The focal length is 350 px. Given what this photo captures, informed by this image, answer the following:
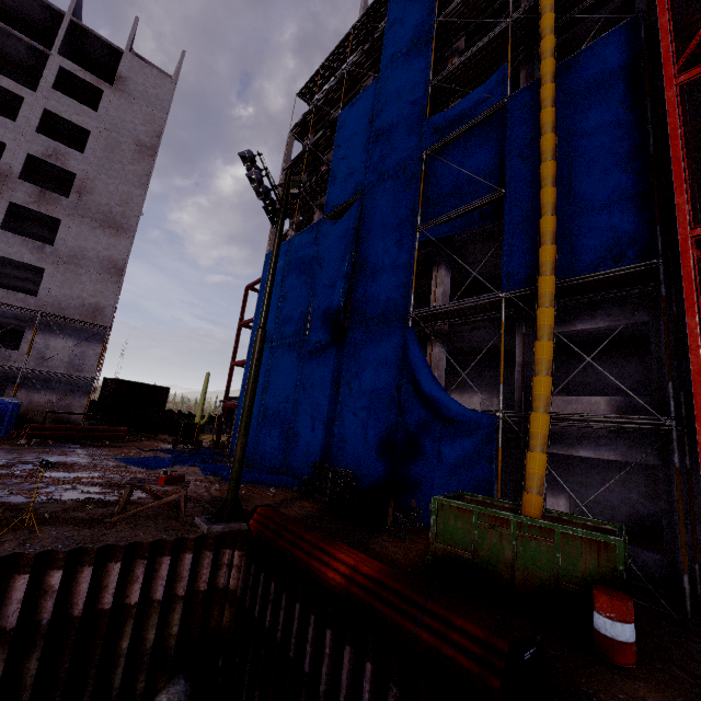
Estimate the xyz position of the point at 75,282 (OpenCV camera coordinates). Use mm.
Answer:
(-20913, -5197, 26609)

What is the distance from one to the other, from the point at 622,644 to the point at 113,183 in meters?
38.0

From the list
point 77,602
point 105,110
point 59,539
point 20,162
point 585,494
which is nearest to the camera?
point 77,602

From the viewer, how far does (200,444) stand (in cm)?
2630

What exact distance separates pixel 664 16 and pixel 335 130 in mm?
20636

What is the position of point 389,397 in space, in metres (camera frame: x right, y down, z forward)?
(1.61, 1.93, 14.55)

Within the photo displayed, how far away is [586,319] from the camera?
1134cm

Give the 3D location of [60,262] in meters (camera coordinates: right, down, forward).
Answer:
(-21.63, -6.58, 26.17)

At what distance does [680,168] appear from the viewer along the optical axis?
25.8ft

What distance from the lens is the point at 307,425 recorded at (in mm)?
18578

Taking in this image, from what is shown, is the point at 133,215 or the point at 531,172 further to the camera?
the point at 133,215

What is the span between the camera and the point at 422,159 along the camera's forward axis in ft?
55.5

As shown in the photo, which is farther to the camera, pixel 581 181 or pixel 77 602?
pixel 581 181

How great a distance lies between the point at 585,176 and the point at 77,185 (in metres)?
33.7

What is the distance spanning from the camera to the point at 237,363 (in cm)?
3288

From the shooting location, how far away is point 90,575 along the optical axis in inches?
285

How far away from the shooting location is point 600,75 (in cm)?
1087

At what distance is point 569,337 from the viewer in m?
13.9

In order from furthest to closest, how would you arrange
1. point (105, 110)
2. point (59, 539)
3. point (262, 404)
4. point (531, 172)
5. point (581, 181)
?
point (105, 110)
point (262, 404)
point (531, 172)
point (581, 181)
point (59, 539)

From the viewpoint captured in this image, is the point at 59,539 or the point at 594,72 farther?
the point at 594,72

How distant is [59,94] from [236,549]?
36349mm

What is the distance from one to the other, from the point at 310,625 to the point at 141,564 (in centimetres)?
418

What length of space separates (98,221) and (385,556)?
32289 mm
